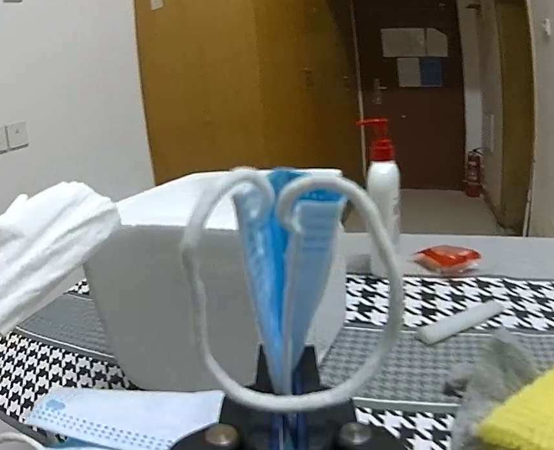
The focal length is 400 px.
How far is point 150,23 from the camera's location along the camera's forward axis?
1579 mm

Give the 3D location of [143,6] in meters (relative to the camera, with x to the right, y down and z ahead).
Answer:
(-0.614, -1.020, 1.561)

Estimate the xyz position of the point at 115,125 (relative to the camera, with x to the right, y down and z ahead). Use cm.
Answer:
(-68.8, -43.3, 156.0)

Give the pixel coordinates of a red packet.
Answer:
[447, 255]

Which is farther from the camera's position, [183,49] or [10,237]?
[183,49]

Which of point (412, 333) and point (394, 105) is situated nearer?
point (412, 333)

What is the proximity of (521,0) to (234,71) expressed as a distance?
209.0 cm

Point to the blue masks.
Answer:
(285, 254)

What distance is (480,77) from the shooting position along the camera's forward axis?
3.299 m

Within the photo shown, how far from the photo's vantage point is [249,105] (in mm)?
1561

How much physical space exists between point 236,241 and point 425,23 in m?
3.993

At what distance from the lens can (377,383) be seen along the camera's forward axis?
0.311 meters

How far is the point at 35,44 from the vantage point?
1.110 metres

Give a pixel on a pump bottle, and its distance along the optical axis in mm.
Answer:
(382,186), 466 mm

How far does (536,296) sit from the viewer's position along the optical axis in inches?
15.72

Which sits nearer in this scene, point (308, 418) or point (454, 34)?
point (308, 418)

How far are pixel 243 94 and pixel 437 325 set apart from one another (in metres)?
1.379

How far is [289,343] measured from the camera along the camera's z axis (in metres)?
0.084

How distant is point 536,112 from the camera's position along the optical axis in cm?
173.1

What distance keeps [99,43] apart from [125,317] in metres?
1.525
